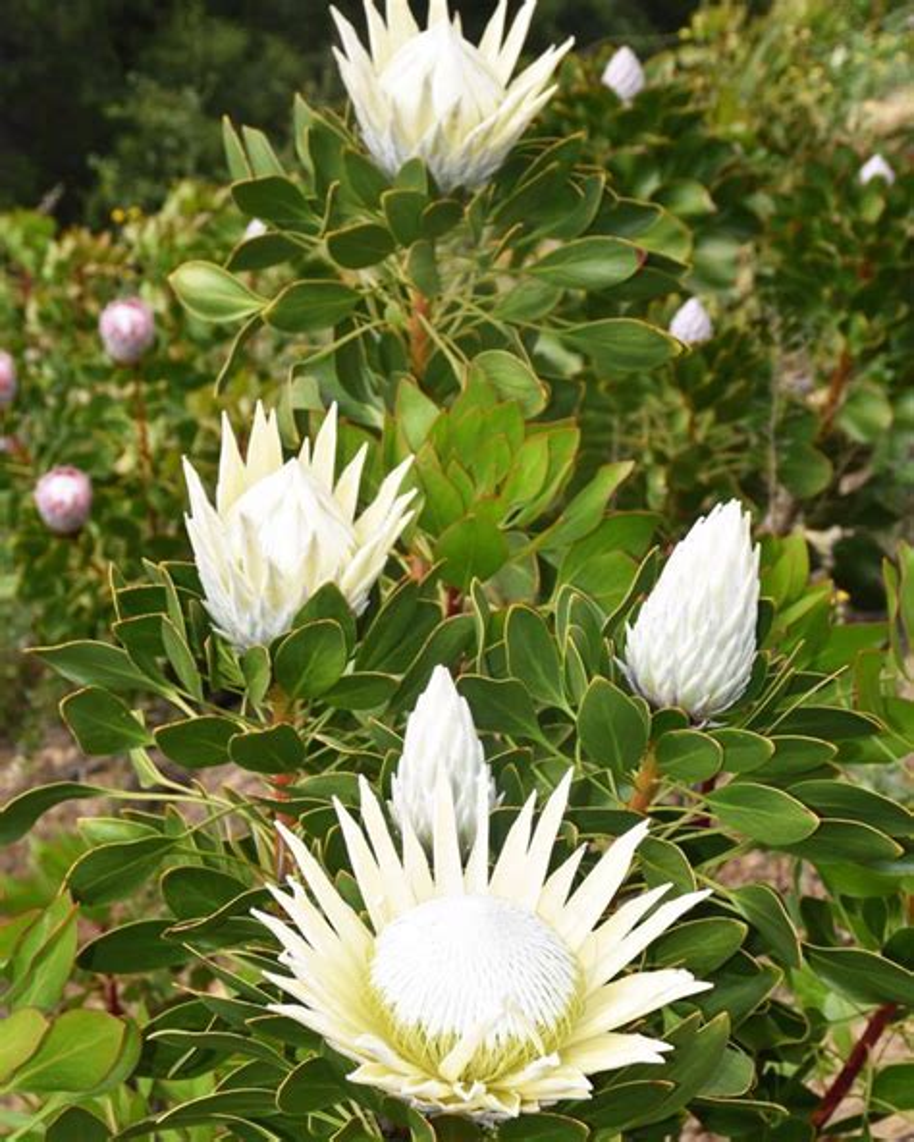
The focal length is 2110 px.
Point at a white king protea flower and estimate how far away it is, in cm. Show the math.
Pixel: (477, 961)
Endpoints: (257, 915), (704, 988)
Size in pixels = √((704 − 257)² + (988 − 915)²) = 453 px
Real size ≈ 17.2 cm
Distance from the camera = focal length × real size ÷ size in pixels = 2110 × 17.2 ÷ 453 = 80.1 cm
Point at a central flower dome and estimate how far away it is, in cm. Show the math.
Pixel: (475, 982)
Endpoints: (371, 965), (575, 1002)
Size in pixels = √((575 − 371)² + (1002 − 965)²) = 207 px
Real size ≈ 7.8 cm
Distance from the camera = focal length × real size ÷ size in pixels = 2110 × 7.8 ÷ 207 = 79.5 cm
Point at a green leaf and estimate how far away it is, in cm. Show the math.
Pixel: (621, 344)
Endpoints: (560, 336), (679, 350)
Size in pixels = √((679 − 560)² + (350 − 336)²) = 120 px
Real size ≈ 6.8 cm
Distance from the camera = focal length × real size ÷ size in pixels = 2110 × 6.8 ÷ 120 = 119.6 cm
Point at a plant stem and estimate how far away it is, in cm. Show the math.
Pixel: (280, 788)
Endpoints: (280, 693), (280, 880)
Size in pixels = 880 − 693 = 187 px
Real size ≈ 8.5 cm
Distance from the camera = focal length × real size ÷ size in pixels = 2110 × 8.5 ÷ 187 = 95.9 cm
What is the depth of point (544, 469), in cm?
103.5
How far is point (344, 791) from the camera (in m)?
0.911
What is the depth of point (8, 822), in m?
0.968
